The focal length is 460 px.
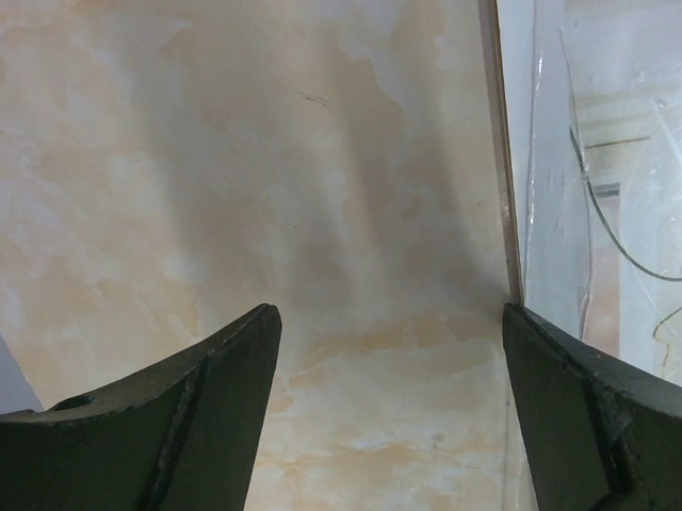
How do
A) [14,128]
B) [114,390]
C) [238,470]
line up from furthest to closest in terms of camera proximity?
1. [14,128]
2. [238,470]
3. [114,390]

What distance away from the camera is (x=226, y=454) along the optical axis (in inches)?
4.17

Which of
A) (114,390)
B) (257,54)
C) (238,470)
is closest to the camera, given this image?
(114,390)

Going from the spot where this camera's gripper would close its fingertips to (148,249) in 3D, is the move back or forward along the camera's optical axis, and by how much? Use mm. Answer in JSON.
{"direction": "forward", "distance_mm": 20}

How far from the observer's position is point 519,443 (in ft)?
0.534

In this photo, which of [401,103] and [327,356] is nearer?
[401,103]

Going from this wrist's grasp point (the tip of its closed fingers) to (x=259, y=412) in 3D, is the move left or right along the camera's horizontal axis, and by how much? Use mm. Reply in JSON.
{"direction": "left", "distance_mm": 39}

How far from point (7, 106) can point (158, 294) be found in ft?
0.250

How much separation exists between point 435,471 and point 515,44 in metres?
0.152

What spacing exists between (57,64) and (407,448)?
0.176m

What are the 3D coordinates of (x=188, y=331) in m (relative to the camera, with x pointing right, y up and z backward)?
(-0.056, -0.028, -0.177)

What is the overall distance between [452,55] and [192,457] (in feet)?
0.378

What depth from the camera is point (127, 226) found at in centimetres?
16.6

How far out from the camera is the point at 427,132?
5.24 inches

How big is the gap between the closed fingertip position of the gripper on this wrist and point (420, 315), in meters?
0.012

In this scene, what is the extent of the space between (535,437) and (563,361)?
0.102 feet

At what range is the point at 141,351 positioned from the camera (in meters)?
0.185

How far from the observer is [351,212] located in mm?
147

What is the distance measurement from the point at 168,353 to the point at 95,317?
3.1 centimetres

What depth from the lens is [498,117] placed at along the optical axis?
12.7cm

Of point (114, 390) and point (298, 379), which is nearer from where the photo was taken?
point (114, 390)

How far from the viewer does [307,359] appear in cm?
17.0

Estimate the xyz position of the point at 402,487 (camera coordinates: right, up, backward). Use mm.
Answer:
(25, -93, -182)

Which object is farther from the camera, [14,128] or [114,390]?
[14,128]

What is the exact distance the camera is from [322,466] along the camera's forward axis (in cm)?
18.7

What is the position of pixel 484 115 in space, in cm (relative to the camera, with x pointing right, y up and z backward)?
(4.1, 4.0, -12.8)

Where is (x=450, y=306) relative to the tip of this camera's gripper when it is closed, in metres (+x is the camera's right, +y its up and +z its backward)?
(0.020, 0.002, -0.002)
